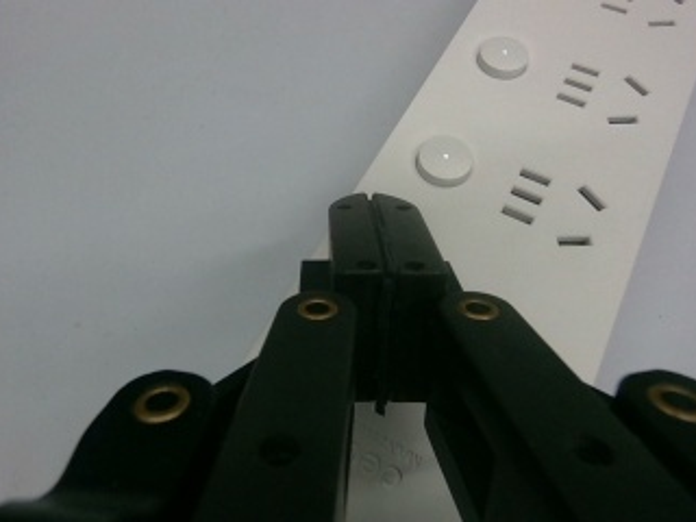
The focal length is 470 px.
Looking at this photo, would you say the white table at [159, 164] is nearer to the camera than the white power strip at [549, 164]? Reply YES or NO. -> NO
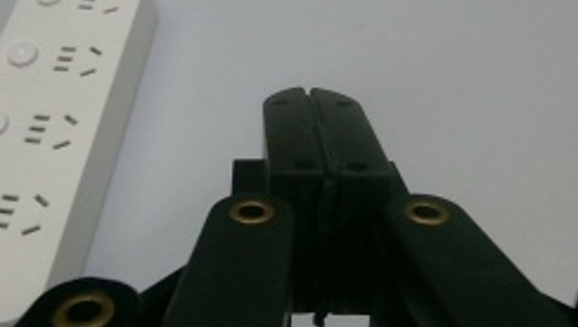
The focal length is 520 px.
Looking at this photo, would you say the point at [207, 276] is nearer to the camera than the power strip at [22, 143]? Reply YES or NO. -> YES
